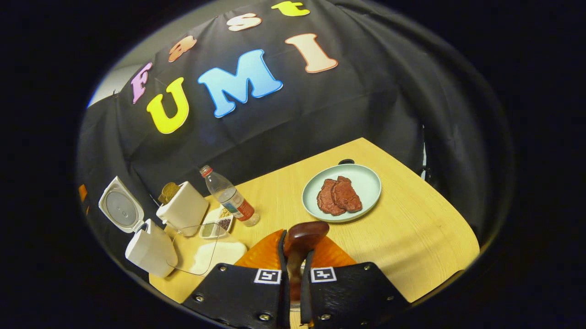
As seen in the photo, which lies farther from the camera: the point at (372, 118) or the point at (301, 250)?
the point at (372, 118)
How far away does the point at (369, 104) sit from the point where this was shot?
0.572 m
Distance from the point at (320, 81) to the point at (372, 118)?
0.312 m
What's the camera depth reading for the point at (294, 106)?
0.593 m
The point at (301, 250) is how far from the point at (195, 125)?
0.759 m
Estimate the distance from the camera to the point at (320, 81).
0.544 m
